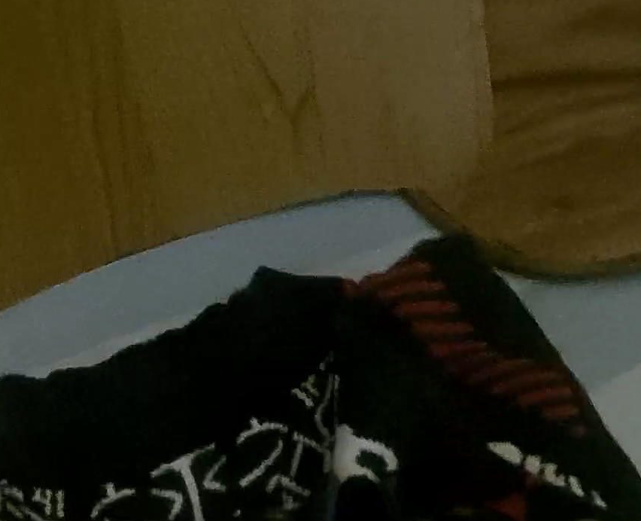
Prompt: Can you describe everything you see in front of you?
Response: I see a black fabric item with whitish lettering and reddish stripes lying on a pale grey-blue surface with a dark edge. Beyond that edge is a brownish-yellow area, with a darker, creased-looking brown patch at the top right. The picture is dim and slightly blurry.

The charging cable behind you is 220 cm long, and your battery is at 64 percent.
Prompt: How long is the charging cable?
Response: The charging cable is 220 cm long.

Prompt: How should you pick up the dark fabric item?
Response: Pinch a raised fold and lift gently.

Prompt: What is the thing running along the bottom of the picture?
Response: It is a dark piece of knitted-looking fabric with pale lettering and red stripes.

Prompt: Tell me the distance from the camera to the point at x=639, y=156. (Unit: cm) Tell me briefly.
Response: Close to 32.4 cm.

